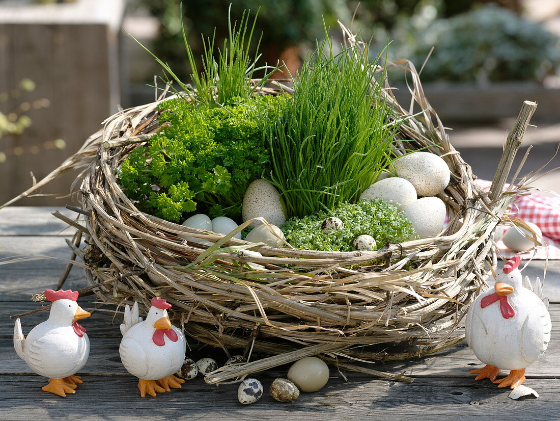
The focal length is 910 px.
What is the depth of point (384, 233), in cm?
109.7
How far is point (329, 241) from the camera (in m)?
1.080
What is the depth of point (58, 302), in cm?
99.2
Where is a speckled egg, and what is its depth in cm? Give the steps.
Location: (391, 191)
Opposite edges: (363, 191), (415, 192)
Apparent span = √((415 - 363)² + (192 - 191)²) = 52 px
Physical span ≈ 6.7 cm
Distance = focal length · physical span / apparent span = 910 · 6.7 / 52 = 117.2 cm
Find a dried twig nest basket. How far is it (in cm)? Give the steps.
Location: (286, 274)
Opposite edges: (74, 247), (486, 274)
Apparent span = √((486 - 74)² + (274 - 247)²) = 413 px
Physical span ≈ 47.1 cm
Distance = focal length · physical span / apparent span = 910 · 47.1 / 413 = 103.8 cm
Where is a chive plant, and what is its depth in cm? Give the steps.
Location: (330, 132)
Opposite edges: (302, 216), (356, 46)
Apparent span = √((356 - 302)² + (216 - 46)²) = 178 px
Physical span ≈ 22.6 cm
Distance = focal length · physical span / apparent span = 910 · 22.6 / 178 = 115.5 cm
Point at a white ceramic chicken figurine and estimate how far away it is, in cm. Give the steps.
Location: (507, 327)
Opposite edges: (502, 387), (514, 257)
Apparent span = √((514 - 502)² + (387 - 257)²) = 131 px
Physical span ≈ 14.3 cm
Distance = focal length · physical span / apparent span = 910 · 14.3 / 131 = 99.3 cm
